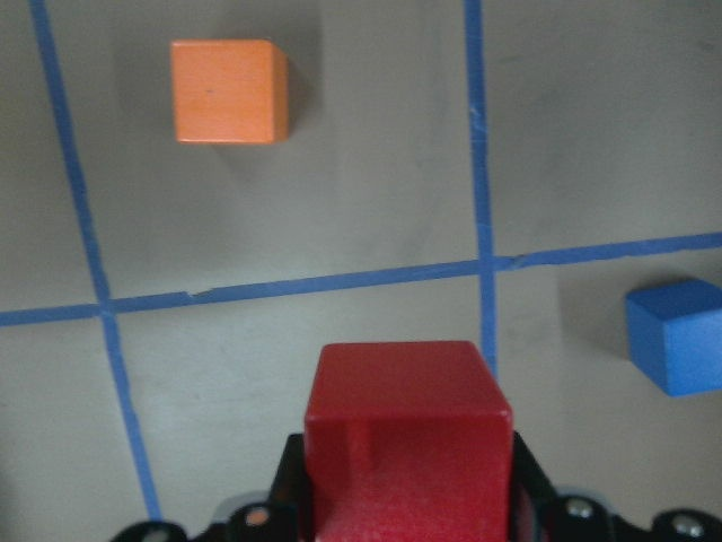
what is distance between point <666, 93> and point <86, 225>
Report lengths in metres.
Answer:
roughly 0.352 m
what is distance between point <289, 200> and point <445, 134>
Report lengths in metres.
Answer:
roughly 0.100 m
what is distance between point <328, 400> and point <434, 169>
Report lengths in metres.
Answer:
roughly 0.207 m
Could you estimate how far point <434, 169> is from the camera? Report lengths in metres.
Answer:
roughly 0.311 m
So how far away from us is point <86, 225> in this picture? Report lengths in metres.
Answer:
roughly 0.323 m
